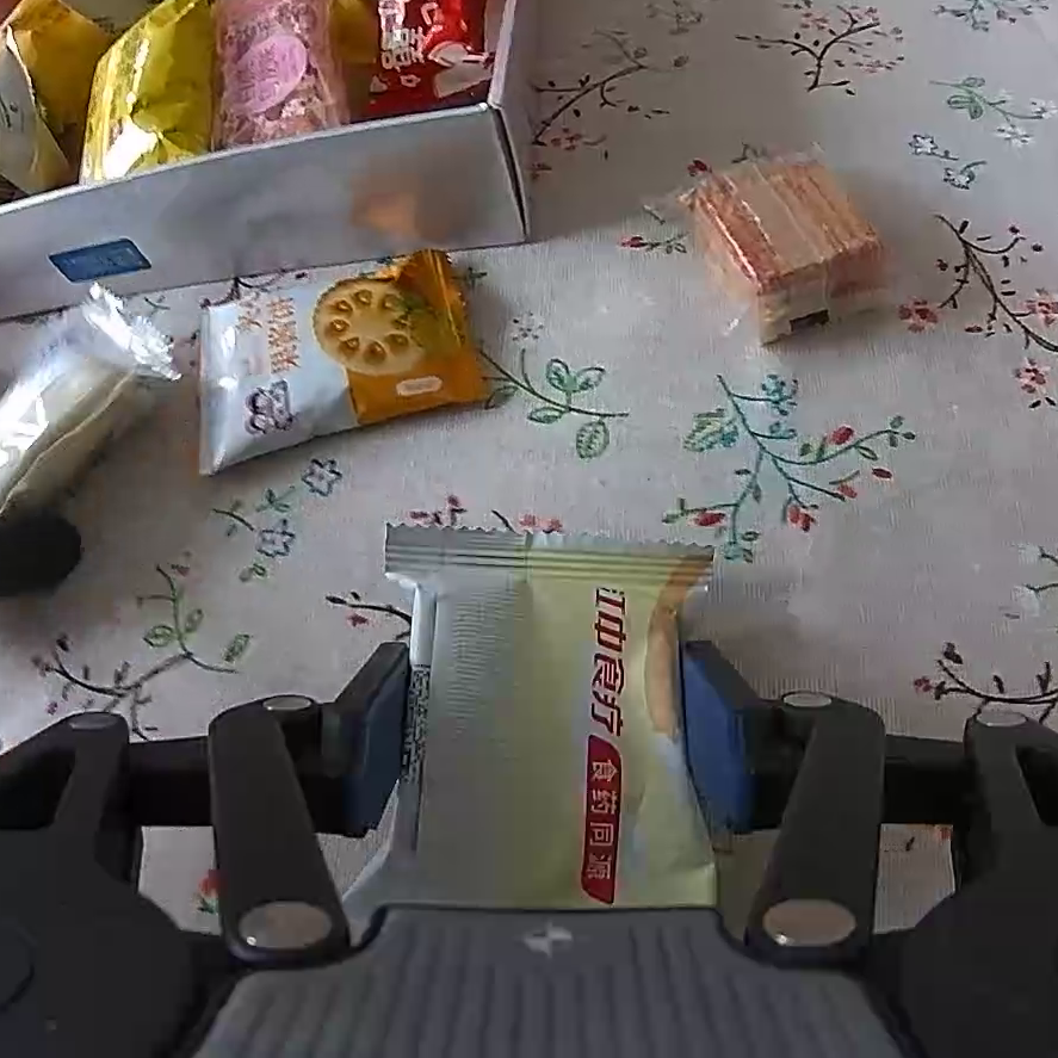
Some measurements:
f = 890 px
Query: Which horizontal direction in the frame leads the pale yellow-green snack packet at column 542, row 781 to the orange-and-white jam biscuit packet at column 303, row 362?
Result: left
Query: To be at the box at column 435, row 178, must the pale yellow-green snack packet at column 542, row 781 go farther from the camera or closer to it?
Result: farther
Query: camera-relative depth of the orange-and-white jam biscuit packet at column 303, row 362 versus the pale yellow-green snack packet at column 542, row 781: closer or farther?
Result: farther
